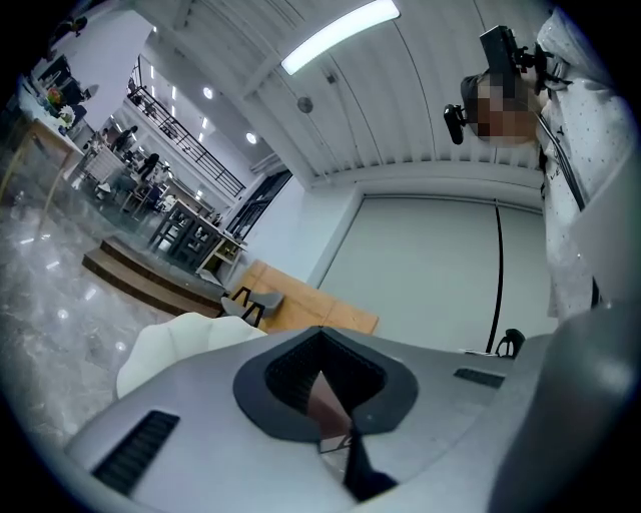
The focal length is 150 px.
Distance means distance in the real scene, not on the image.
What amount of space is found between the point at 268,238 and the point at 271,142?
153.0 centimetres

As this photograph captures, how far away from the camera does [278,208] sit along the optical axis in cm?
288.1

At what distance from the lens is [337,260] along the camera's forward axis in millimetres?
1732

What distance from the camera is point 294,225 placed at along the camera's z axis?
2240 millimetres

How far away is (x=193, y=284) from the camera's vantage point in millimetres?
1532

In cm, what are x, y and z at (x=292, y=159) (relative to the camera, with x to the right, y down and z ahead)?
(-44.7, -156.9, 222.0)

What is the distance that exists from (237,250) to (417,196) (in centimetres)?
263.7

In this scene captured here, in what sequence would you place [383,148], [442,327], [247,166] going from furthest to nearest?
1. [247,166]
2. [383,148]
3. [442,327]

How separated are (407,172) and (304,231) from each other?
4.881 feet

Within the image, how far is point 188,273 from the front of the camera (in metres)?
1.620

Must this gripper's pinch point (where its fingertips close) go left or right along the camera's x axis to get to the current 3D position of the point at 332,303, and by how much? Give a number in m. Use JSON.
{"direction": "right", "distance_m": 0.091}

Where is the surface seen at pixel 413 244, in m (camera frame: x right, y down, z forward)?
(0.916, -0.103, 1.356)

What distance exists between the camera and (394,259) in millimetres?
1389

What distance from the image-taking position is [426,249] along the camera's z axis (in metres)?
1.261

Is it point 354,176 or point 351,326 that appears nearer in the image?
point 351,326

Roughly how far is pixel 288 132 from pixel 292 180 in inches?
59.24

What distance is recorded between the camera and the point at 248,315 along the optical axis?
1.163 meters

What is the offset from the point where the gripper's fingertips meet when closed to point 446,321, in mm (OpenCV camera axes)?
(946, 446, 789)

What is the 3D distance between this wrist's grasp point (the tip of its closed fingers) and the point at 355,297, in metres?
1.370

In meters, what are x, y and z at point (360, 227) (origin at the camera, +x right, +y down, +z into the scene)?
(0.489, -0.338, 1.810)

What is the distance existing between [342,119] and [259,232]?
2.270 m

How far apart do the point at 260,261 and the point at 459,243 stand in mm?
2348

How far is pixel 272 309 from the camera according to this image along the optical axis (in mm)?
1259

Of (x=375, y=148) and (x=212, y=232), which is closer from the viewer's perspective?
(x=375, y=148)

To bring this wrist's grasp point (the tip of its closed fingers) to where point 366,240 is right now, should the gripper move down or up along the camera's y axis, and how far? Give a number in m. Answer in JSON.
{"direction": "up", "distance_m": 0.217}

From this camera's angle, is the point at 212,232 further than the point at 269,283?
Yes

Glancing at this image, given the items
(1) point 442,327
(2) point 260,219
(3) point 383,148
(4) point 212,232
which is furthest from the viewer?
(2) point 260,219
